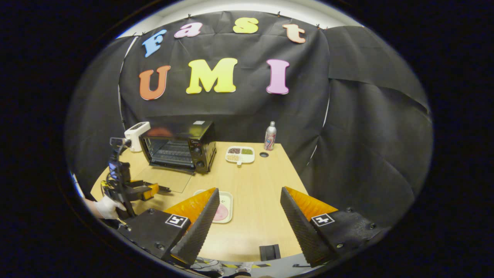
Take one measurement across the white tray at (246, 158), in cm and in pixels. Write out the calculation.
Actual span ≈ 15.9 cm
Edge pixels: (225, 155), (254, 157)
Apparent span = sqrt((254 - 225)^2 + (157 - 155)^2) = 29 px
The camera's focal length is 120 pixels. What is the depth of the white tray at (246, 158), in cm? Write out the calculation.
Distance from the camera = focal length * actual span / apparent span = 120 * 15.9 / 29 = 65.8 cm
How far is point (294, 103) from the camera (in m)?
0.800
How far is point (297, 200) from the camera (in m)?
0.108
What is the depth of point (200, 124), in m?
0.581
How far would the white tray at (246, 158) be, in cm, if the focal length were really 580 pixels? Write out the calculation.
Distance from the camera = focal length * actual span / apparent span = 580 * 15.9 / 29 = 318.0 cm
